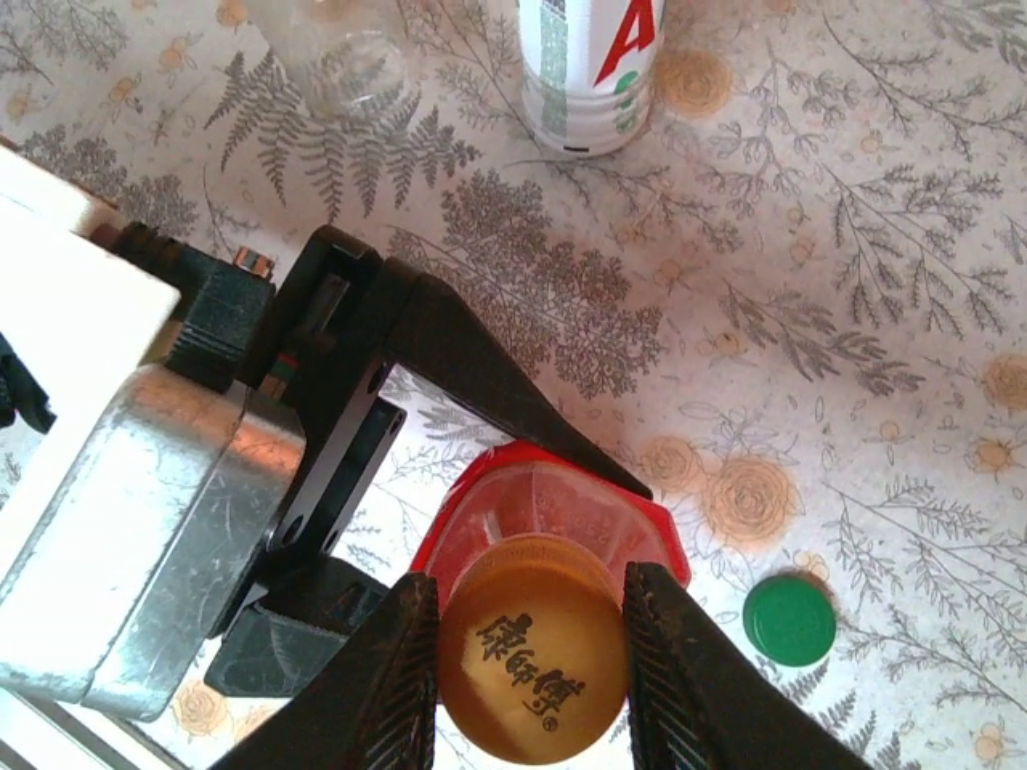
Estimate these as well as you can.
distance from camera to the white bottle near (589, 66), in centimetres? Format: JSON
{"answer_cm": 25.3}

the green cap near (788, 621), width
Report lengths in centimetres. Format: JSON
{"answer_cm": 4.1}

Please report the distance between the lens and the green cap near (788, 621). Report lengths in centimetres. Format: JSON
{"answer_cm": 28.7}

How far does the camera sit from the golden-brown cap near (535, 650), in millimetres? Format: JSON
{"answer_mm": 88}

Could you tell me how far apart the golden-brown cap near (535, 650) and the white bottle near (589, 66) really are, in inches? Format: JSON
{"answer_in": 9.4}

